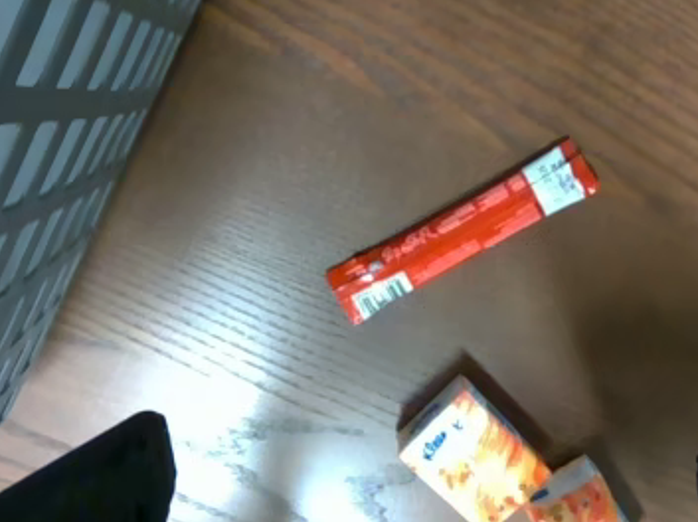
**Question:** Planning a pinch grasp on the small orange box at column 469, row 455: how wide is it?
A: 22.2 centimetres
B: 10.9 centimetres
C: 5.4 centimetres
D: 45.2 centimetres
**Answer:** C

**Question:** How far back from the lens is the small orange box at column 469, row 455?
A: 18.4 centimetres
B: 35.6 centimetres
**Answer:** B

**Question:** If you measured straight from the red stick packet at column 552, row 182 to the small orange box at column 469, row 455 with a ruler, what would you get?
A: 4.4 centimetres
B: 15.8 centimetres
C: 8.4 centimetres
**Answer:** B

**Question:** Next: overall length of the small orange box at column 469, row 455.
A: 7.8 centimetres
B: 5.5 centimetres
C: 3.9 centimetres
D: 2.7 centimetres
**Answer:** A

**Question:** How far from the camera would you say the red stick packet at column 552, row 182 is?
A: 8.0 centimetres
B: 16.9 centimetres
C: 3.8 centimetres
D: 35.8 centimetres
**Answer:** D

